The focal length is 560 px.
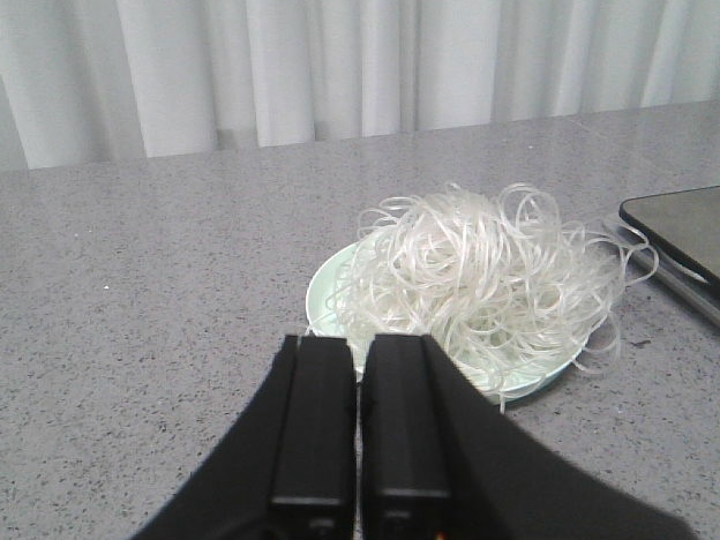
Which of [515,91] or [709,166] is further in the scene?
[515,91]

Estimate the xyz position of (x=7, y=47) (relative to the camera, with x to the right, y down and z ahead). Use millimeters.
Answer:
(-364, -230, 579)

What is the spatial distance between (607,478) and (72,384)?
301mm

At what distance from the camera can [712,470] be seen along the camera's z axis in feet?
0.919

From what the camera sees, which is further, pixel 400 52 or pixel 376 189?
pixel 400 52

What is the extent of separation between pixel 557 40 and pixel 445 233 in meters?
0.516

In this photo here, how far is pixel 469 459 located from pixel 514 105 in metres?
0.760

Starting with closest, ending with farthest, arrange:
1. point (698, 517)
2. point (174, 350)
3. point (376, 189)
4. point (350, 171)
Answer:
point (698, 517)
point (174, 350)
point (376, 189)
point (350, 171)

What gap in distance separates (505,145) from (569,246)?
1.174 ft

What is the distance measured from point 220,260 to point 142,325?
9.2 cm

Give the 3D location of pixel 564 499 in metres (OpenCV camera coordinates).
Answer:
(0.023, 0.026, 0.067)

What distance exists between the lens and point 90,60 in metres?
0.641

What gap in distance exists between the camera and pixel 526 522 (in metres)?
0.063

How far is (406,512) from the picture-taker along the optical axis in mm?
77

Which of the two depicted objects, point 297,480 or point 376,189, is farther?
point 376,189

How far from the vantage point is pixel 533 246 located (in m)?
0.326

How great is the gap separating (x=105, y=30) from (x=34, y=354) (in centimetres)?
41.1

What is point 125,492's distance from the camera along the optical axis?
0.923 feet

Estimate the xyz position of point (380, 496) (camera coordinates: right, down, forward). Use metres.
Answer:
(0.003, 0.030, 0.076)

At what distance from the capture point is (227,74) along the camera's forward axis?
26.45 inches

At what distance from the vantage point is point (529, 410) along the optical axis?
1.042 ft

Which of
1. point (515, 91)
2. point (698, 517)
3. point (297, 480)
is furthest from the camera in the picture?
point (515, 91)

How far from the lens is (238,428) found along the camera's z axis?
0.273ft
